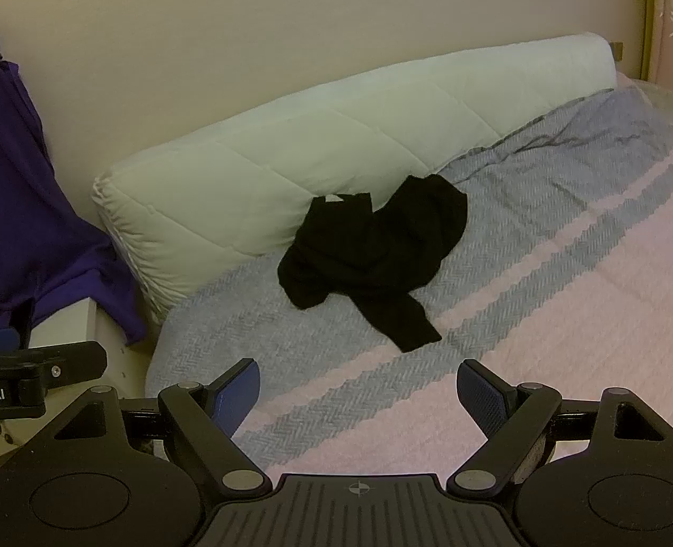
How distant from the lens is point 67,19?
450mm

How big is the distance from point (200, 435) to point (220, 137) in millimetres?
638

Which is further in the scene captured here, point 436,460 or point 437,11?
point 437,11

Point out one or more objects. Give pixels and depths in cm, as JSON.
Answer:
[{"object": "bed", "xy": [571, 306], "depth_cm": 47.2}, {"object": "white quilted bolster", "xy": [306, 131], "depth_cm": 65.5}, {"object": "garment", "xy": [375, 253], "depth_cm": 63.9}]

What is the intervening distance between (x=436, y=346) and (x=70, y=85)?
0.741 metres

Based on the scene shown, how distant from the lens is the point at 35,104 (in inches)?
20.07

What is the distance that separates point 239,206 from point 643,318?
670 mm

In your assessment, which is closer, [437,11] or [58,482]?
[58,482]

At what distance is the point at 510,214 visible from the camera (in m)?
0.631

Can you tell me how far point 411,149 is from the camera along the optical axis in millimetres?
721

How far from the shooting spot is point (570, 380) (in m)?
0.405

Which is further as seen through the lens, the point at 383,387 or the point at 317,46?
the point at 317,46

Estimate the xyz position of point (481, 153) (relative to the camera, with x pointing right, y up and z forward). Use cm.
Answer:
(29.6, 24.6, 74.6)

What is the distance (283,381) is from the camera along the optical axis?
1.684 feet

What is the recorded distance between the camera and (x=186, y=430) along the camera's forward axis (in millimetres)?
71

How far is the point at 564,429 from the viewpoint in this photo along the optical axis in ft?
0.250

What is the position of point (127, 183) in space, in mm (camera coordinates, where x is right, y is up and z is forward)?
(-367, 156, 611)

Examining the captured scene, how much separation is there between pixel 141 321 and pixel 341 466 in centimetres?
50.6
